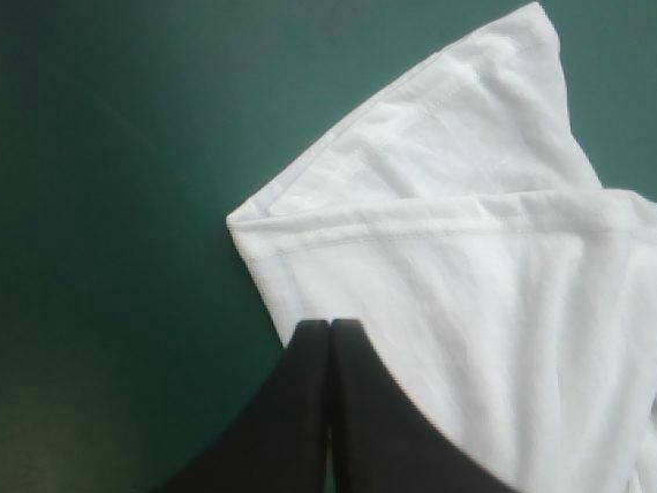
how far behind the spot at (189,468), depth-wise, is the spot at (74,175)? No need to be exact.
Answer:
8in.
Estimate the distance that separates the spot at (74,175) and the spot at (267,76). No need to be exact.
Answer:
4in.
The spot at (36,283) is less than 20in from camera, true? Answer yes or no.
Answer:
Yes.
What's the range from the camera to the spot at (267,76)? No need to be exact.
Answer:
11in.
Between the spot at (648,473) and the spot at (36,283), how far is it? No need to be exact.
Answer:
12in.
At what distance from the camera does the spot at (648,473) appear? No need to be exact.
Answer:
11in.
